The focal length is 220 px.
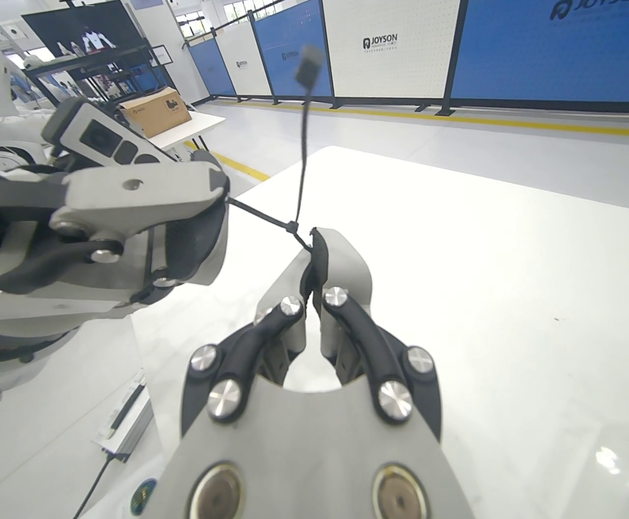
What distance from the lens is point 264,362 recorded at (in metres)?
0.07

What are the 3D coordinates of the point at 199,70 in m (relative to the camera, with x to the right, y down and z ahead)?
(-2.392, -3.154, 3.994)

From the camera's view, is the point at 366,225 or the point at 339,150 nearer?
the point at 366,225

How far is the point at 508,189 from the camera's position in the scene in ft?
1.17

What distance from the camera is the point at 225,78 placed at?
381.6cm

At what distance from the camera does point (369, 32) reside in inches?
82.71

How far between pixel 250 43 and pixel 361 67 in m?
1.88

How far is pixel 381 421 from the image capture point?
5.4 cm

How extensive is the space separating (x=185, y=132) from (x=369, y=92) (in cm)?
202.8

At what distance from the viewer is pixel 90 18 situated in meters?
2.52

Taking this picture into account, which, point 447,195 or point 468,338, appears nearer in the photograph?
point 468,338

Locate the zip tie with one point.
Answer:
(263, 214)

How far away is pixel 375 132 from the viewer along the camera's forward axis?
82.30 inches

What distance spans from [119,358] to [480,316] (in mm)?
1449

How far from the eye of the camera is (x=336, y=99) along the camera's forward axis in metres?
2.80

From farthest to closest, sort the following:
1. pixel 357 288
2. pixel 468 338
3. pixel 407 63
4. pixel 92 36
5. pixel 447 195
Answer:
pixel 92 36, pixel 407 63, pixel 447 195, pixel 468 338, pixel 357 288

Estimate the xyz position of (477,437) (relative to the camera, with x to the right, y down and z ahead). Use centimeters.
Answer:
(12.2, 16.2, 18.3)
